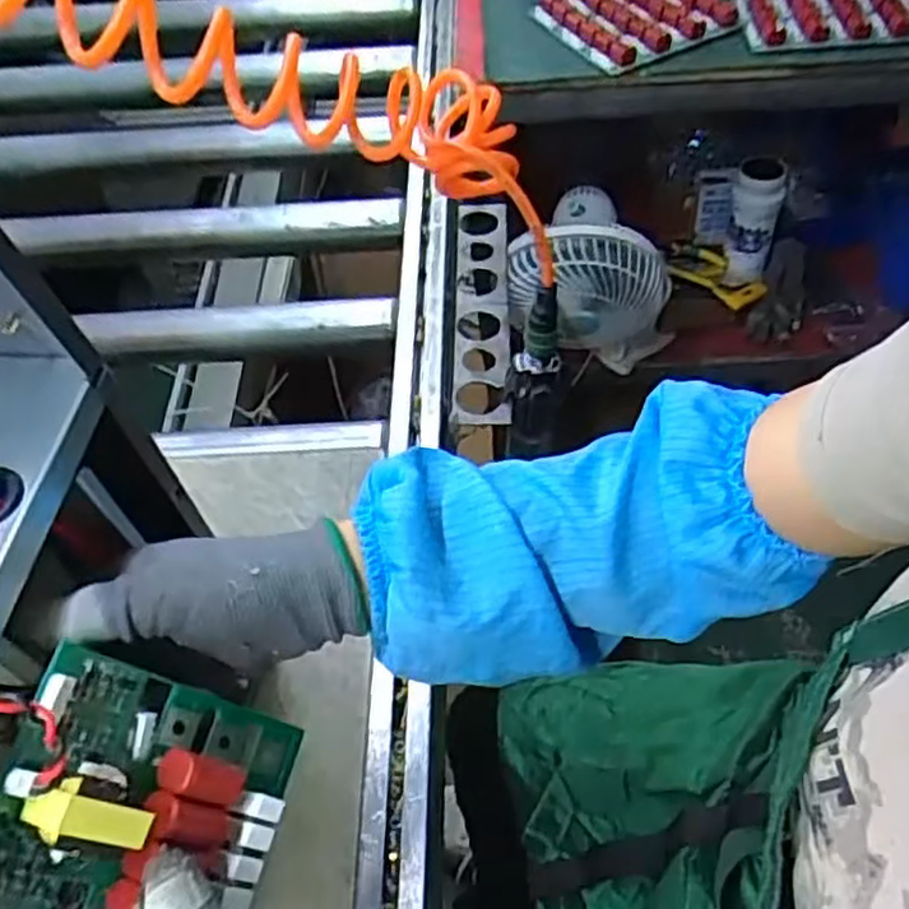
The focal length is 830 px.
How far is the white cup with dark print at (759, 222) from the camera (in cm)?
121.3
